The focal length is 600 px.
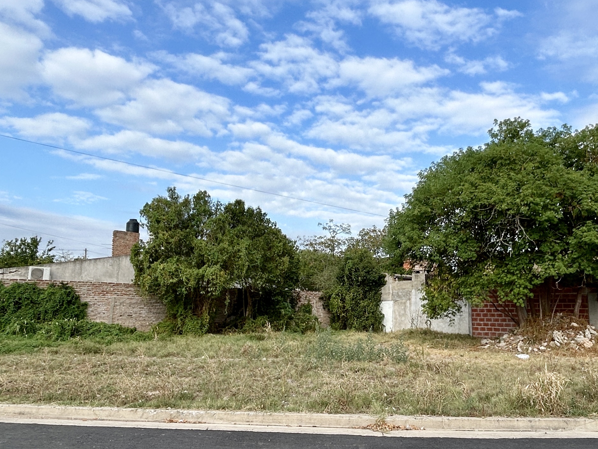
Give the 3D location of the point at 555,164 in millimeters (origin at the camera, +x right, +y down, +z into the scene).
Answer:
(7305, -1659, 16351)

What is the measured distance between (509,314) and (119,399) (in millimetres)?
16170

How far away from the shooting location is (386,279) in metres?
27.8

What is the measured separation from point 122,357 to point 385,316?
14.7m

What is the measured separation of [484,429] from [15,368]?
9537mm

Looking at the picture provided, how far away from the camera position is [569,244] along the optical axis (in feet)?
51.9

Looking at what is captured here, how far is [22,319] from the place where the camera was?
68.8 feet

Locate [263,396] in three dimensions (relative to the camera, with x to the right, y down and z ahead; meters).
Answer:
(-0.51, 2.63, 9.20)

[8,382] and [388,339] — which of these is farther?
[388,339]

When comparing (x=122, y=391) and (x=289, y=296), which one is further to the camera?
(x=289, y=296)

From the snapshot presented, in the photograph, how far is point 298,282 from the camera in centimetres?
2618

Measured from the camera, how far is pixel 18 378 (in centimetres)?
1124

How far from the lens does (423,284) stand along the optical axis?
20.2 m

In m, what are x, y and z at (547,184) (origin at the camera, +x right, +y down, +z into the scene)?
(6.93, -1.10, 16.04)

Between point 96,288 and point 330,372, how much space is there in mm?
13929

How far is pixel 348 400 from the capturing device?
868cm

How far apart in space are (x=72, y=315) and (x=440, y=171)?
1392 cm

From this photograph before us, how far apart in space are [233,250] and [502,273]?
32.7 feet

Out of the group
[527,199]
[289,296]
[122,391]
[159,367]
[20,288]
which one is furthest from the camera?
[289,296]

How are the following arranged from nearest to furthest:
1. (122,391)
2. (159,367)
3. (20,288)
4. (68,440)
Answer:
1. (68,440)
2. (122,391)
3. (159,367)
4. (20,288)

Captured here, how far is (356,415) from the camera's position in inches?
314

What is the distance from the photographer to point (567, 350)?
659 inches

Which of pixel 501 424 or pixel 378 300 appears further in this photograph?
pixel 378 300
